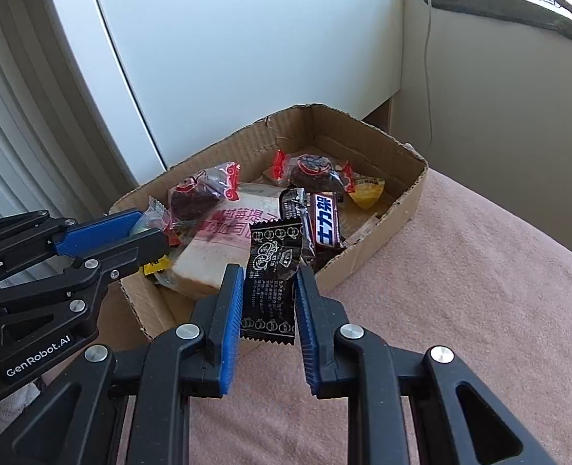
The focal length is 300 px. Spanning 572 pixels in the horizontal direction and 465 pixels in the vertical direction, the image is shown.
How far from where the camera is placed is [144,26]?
21.3cm

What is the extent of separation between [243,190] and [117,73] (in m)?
0.17

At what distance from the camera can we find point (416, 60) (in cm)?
57.3

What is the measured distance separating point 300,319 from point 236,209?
16.5 centimetres

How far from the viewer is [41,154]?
0.30 m

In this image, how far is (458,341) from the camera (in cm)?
19.9

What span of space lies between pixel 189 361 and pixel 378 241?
19.4 centimetres

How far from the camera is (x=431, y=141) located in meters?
0.68

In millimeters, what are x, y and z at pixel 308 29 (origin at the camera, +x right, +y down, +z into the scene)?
(37, -291, 364)

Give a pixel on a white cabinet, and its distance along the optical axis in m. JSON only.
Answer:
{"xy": [239, 12], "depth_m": 0.276}

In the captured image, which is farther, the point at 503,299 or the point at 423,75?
the point at 423,75

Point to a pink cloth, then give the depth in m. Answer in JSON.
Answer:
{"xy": [483, 329], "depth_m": 0.199}

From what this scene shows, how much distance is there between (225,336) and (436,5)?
0.70 m

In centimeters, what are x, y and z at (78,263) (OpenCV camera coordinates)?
(-9.9, 1.8, 11.9)

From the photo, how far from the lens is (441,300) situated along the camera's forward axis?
22.3 centimetres

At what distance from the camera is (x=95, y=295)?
0.356ft

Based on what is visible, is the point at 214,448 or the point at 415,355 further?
the point at 214,448

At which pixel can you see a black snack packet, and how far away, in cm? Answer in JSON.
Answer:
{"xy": [271, 285], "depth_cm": 11.6}

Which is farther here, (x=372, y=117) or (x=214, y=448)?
(x=372, y=117)

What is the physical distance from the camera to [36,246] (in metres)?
0.13
